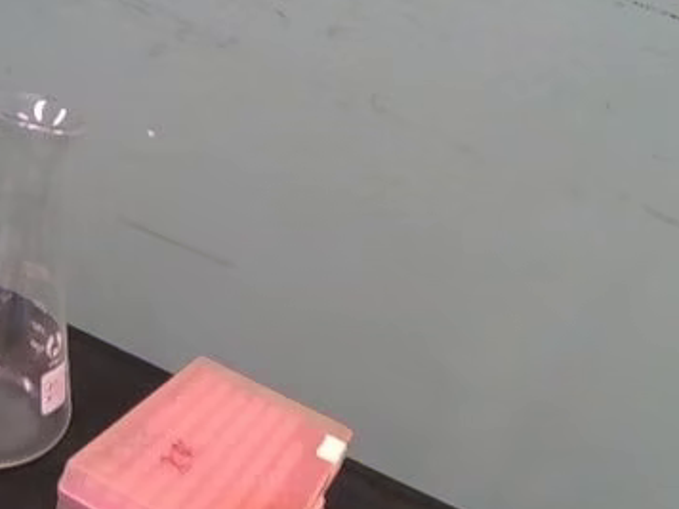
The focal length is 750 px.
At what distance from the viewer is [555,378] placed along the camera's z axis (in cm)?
65.5

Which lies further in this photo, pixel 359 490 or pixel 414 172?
pixel 414 172

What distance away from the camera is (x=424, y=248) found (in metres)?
0.656

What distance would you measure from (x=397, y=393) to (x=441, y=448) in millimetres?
66

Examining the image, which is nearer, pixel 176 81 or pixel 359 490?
pixel 359 490

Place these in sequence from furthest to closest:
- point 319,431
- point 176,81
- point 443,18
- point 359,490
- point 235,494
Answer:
point 176,81
point 443,18
point 359,490
point 319,431
point 235,494

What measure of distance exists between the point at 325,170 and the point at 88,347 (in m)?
0.299

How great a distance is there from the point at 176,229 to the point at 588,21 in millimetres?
382

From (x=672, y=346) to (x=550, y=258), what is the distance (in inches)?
4.62

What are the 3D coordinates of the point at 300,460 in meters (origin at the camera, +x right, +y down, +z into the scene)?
(-0.017, 0.088, 0.314)

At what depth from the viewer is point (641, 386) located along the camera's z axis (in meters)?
0.640

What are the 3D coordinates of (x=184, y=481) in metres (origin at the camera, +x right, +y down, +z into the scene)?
(-0.059, 0.086, 0.274)

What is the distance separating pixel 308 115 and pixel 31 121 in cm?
39.3

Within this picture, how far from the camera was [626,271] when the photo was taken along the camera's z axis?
0.622 meters

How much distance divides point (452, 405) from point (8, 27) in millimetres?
544

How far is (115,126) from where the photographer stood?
0.699 metres

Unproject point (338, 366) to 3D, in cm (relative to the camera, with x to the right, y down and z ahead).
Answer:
(-0.2, 10.6, 70.1)

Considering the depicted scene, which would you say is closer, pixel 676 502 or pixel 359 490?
pixel 359 490

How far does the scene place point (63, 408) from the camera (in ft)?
1.068

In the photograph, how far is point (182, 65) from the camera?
67.1 centimetres

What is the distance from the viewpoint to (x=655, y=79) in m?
0.590

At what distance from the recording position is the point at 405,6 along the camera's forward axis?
619 millimetres

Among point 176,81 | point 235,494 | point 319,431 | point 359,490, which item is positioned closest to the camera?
point 235,494
